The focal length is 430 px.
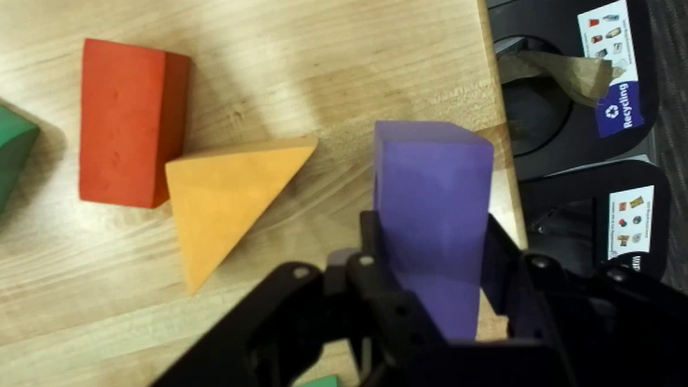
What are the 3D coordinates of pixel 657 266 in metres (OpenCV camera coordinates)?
(0.576, 0.135, 0.778)

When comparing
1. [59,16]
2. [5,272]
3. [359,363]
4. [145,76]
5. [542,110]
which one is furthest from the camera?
[542,110]

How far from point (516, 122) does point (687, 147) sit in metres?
0.846

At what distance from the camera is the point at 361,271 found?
0.394ft

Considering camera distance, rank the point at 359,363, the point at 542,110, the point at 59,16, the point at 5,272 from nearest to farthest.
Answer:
the point at 359,363, the point at 59,16, the point at 5,272, the point at 542,110

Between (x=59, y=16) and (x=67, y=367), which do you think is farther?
(x=67, y=367)

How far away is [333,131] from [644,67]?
69.0cm

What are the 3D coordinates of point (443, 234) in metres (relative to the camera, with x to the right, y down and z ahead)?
(0.037, 0.015, 0.156)

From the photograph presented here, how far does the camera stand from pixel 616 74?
2.289 feet

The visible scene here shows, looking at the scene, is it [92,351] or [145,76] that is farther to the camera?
[92,351]

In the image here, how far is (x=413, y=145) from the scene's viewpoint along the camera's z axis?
149 mm

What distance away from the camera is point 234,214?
0.718 feet

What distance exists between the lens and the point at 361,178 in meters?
0.255

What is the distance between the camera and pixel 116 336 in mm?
275

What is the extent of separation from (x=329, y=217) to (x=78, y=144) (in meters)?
0.148

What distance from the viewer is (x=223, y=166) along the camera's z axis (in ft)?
0.690

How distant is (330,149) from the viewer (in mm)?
250

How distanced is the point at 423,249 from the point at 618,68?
0.718 metres

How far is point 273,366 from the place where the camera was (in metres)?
0.099

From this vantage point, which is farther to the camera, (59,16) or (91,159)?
(59,16)

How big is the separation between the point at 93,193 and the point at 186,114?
64 mm

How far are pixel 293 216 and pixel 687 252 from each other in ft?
5.254

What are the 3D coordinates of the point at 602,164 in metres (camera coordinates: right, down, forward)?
(0.451, -0.050, 0.740)
